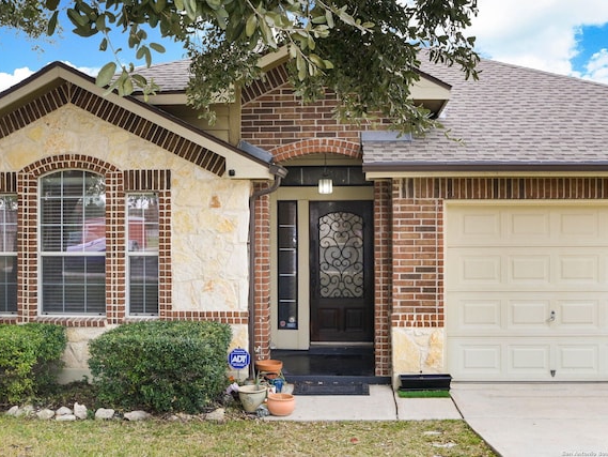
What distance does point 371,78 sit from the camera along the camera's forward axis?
687 centimetres

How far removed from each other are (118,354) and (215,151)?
9.19 feet

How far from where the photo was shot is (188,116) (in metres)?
9.32

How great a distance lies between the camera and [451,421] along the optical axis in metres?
7.09

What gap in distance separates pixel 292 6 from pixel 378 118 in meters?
4.87

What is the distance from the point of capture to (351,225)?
10851 mm

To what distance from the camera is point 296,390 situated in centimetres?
847

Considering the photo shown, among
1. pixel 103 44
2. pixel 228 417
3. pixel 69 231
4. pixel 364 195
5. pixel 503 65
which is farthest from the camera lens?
pixel 503 65

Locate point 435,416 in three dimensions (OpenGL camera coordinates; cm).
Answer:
(155, -222, -730)

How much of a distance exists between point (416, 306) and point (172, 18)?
5584 millimetres

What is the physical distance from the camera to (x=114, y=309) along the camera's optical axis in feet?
27.4

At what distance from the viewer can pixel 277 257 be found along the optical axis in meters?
10.8

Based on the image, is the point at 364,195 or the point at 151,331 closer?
the point at 151,331

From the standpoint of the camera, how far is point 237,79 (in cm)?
810

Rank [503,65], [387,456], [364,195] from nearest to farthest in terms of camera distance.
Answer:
[387,456], [364,195], [503,65]

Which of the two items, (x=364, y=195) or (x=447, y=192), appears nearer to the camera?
(x=447, y=192)

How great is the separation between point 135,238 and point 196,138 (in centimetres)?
164

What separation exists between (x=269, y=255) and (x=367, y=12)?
4244 millimetres

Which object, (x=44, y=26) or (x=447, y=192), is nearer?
(x=447, y=192)

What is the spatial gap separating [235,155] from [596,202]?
5.02 meters

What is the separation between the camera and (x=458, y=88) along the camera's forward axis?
36.4 feet

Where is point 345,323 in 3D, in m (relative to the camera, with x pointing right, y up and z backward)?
(0.73, -1.67, -10.86)

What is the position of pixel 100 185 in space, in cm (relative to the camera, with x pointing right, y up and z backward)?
(-280, 59, -856)
